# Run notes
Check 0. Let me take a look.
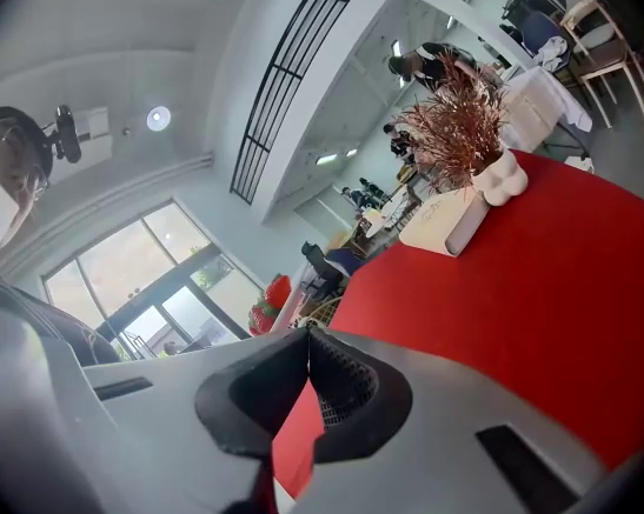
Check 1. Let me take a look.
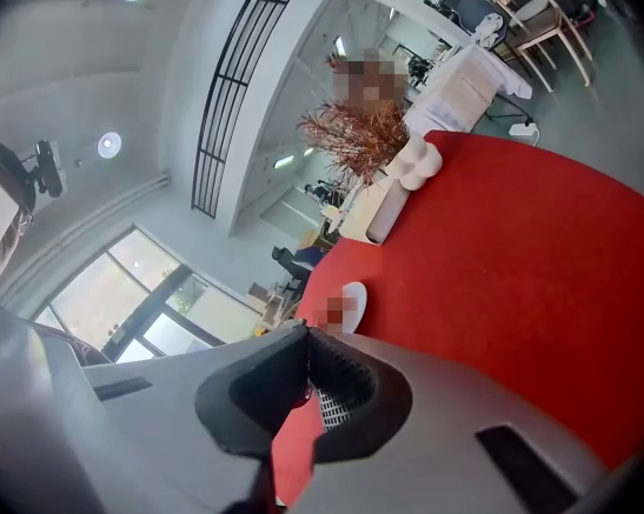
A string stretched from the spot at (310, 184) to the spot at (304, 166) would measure 0.6 m.
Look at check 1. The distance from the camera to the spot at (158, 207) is 3.2 m.
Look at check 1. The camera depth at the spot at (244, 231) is 4.2 m.
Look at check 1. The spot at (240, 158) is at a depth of 2.7 m.
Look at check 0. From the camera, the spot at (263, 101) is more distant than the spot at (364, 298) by 2.0 m.
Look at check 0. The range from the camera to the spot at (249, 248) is 3.7 m.
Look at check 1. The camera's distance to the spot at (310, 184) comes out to 5.1 m.
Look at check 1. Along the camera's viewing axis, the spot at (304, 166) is 5.0 m out.
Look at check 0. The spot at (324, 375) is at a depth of 0.1 m.
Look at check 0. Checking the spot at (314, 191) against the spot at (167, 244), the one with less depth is the spot at (167, 244).
